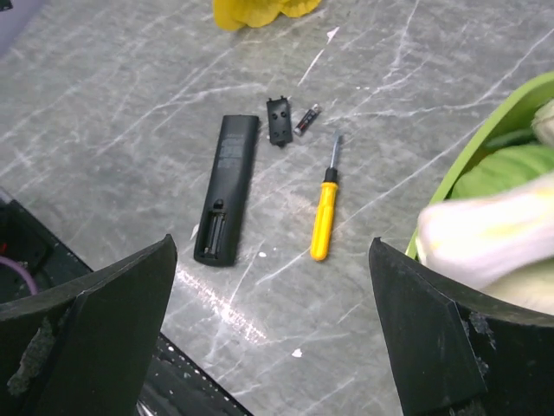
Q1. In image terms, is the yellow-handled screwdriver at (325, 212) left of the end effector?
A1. no

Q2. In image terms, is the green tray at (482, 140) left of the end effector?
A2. no

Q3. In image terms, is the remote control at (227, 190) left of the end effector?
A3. yes

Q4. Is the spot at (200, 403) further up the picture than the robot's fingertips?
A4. no

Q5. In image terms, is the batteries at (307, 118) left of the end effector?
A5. no

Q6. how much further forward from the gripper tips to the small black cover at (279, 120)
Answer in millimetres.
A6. 265 mm

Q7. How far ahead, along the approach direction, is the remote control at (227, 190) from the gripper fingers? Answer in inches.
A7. 7.1 in

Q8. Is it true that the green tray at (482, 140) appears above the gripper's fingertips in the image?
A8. yes

